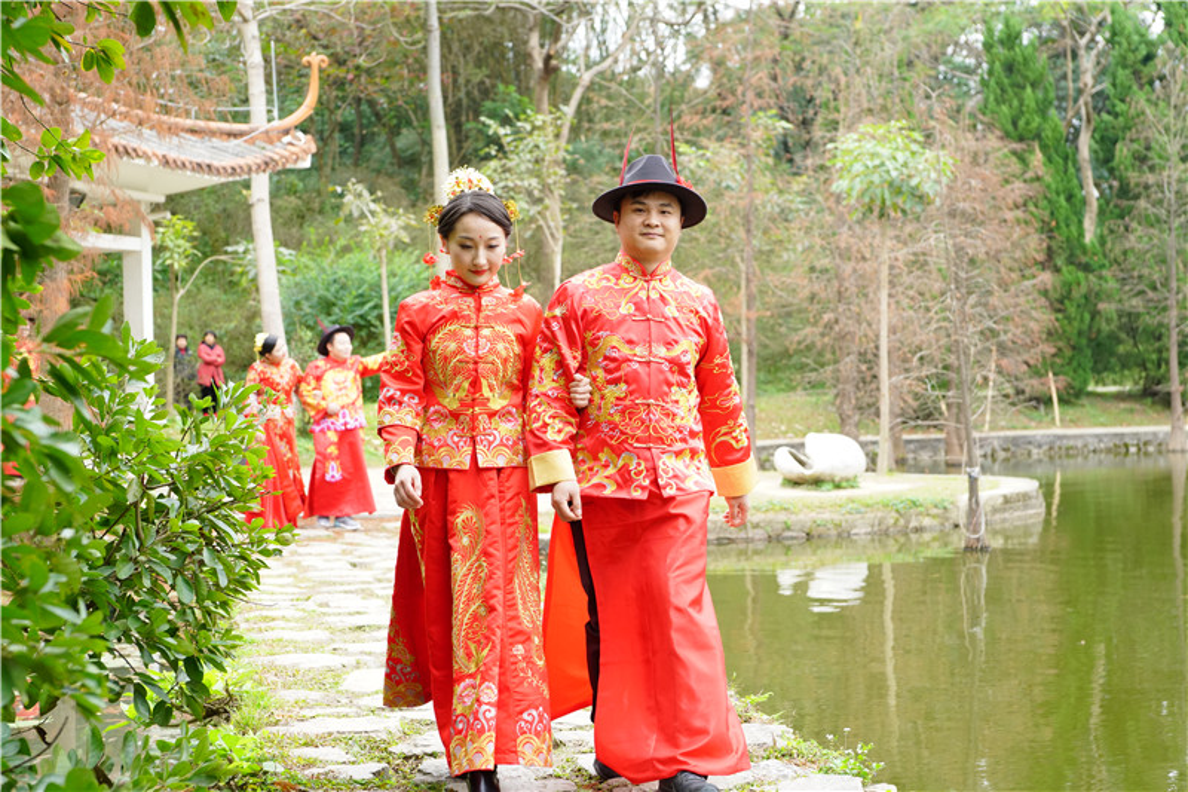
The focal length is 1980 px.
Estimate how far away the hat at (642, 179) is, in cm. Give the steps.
Endpoints: (593, 202), (707, 211)
Physical size: about 32.3 cm
Apparent size = sqrt((707 - 593)^2 + (211 - 202)^2) = 114 px
Distance from the camera = focal length * physical size / apparent size = 1980 * 32.3 / 114 = 561.0 cm
